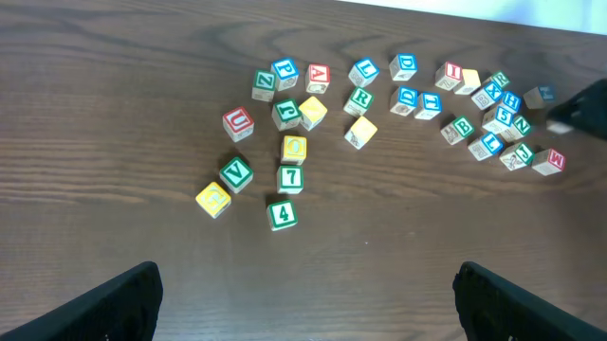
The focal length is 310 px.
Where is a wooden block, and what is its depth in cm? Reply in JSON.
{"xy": [213, 199], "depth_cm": 36.3}
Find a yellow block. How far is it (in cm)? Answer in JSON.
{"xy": [313, 109], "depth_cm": 42.6}
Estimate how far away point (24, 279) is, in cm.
32.6
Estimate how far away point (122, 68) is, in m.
0.42
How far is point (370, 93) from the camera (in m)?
0.49
